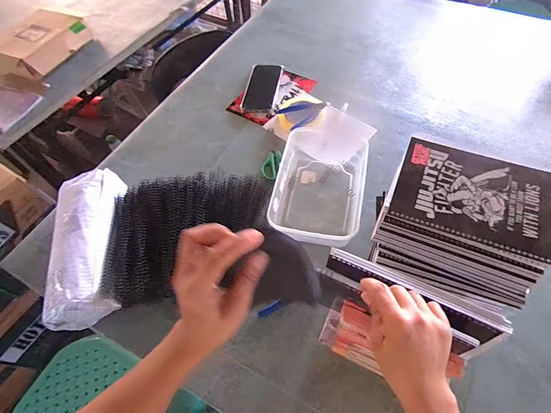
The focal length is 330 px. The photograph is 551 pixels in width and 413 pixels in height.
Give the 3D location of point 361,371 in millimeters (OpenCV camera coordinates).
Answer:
(127, 242, 480)

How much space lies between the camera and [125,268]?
54.0 cm

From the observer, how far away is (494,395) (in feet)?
1.506

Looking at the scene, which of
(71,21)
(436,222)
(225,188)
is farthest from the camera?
(71,21)

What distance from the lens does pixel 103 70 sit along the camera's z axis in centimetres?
128.0

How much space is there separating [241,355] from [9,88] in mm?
1272

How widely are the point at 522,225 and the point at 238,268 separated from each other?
1.172 ft

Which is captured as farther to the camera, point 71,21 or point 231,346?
point 71,21

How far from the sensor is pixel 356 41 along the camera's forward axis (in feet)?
3.248

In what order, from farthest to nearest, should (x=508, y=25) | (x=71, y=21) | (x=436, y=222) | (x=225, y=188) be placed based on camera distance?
(x=71, y=21), (x=508, y=25), (x=225, y=188), (x=436, y=222)

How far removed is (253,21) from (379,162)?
0.640m

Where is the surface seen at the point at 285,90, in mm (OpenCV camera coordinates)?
(26, -294, 837)

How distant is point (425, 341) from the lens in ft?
0.999

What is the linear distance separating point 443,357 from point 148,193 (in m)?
0.525

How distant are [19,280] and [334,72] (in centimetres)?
117.6

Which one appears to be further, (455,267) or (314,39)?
(314,39)

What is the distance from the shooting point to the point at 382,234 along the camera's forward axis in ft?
1.510

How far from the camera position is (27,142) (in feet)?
4.086

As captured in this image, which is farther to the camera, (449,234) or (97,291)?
(97,291)

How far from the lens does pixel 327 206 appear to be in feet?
2.099

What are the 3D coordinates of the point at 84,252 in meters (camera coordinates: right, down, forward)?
(-0.303, 0.073, 0.546)

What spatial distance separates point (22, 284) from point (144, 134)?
73.9 cm

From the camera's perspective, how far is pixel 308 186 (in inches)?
26.30
